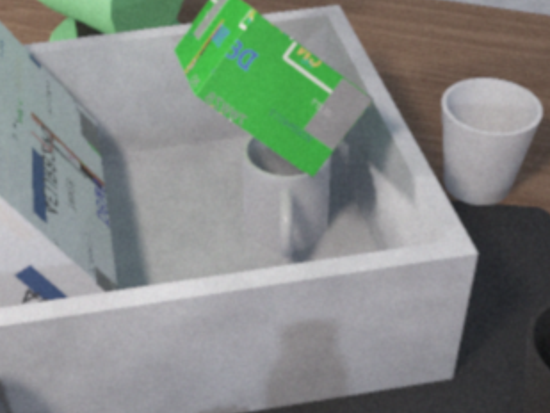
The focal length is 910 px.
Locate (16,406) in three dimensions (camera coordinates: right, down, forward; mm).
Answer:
(-160, 125, 562)

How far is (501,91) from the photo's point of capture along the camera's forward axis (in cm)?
76.0

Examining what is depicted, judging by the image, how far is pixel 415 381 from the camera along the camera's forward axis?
0.633 metres

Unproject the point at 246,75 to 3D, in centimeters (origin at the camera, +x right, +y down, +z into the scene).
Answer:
(-1.7, -8.0, 55.8)

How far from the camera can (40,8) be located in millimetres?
1009

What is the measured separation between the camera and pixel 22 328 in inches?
20.36

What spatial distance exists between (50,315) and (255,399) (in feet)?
0.525

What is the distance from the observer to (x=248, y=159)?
0.688 metres

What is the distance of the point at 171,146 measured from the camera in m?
0.818

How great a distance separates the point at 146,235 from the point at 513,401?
299 mm

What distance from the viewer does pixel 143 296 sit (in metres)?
0.530

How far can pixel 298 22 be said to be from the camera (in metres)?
0.760

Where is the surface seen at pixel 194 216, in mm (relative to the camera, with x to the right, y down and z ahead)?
(-66, 8, 751)

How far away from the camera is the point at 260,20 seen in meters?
0.548
